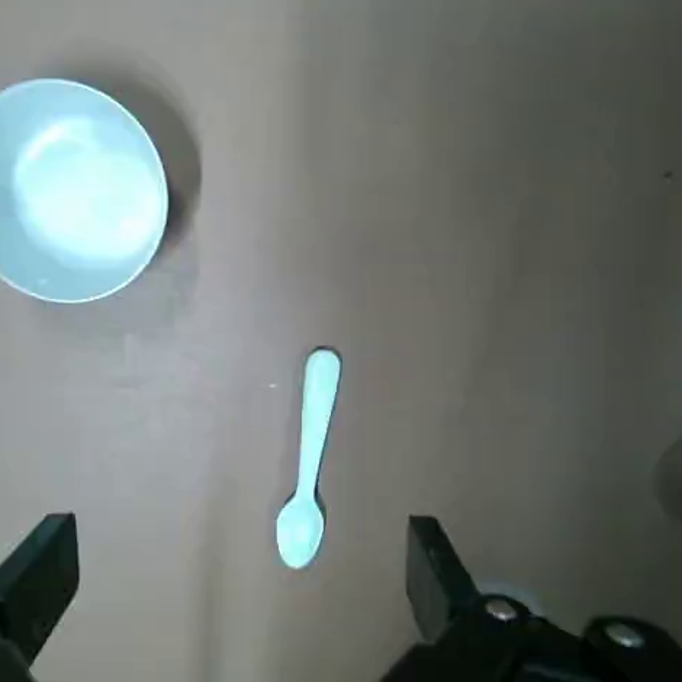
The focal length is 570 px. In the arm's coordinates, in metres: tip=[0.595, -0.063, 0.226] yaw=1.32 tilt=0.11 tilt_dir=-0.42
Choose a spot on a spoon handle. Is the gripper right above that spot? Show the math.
Spoon handle: at (322, 366)
Spot straight below the gripper: (274, 338)
Error right in the picture ≈ 0.031 m
Error up in the picture ≈ -0.018 m
Picture right, in the arm's axes = (cos(yaw), sin(yaw)) = (cos(1.32), sin(1.32)) = (0.248, 0.969)
Picture up, in the arm's axes = (-sin(yaw), cos(yaw)) = (-0.969, 0.248)
Move = error right × picture right + error up × picture up = 0.031 × (0.248, 0.969) + (-0.018) × (-0.969, 0.248) = (0.025, 0.026) m
Target = tip + move = (0.595, -0.063) + (0.025, 0.026) = (0.620, -0.037) m
Length of the move = √(0.025² + 0.026²) = 0.036 m
Lined up (within 0.02 m)? 0.036 ≥ 0.02, so no
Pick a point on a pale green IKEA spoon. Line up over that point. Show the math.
Pale green IKEA spoon: at (299, 523)
Spot straight below the gripper: (274, 338)
Error right in the picture ≈ 0.017 m
Error up in the picture ≈ -0.134 m
Picture right, in the arm's axes = (cos(yaw), sin(yaw)) = (cos(1.32), sin(1.32)) = (0.248, 0.969)
Picture up, in the arm's axes = (-sin(yaw), cos(yaw)) = (-0.969, 0.248)
Move = error right × picture right + error up × picture up = 0.017 × (0.248, 0.969) + (-0.134) × (-0.969, 0.248) = (0.134, -0.017) m
Target = tip + move = (0.595, -0.063) + (0.134, -0.017) = (0.729, -0.080) m
Length of the move = √(0.134² + (-0.017)²) = 0.135 m
Lined up to begin with (within 0.02 m)? 0.135 ≥ 0.02, so no
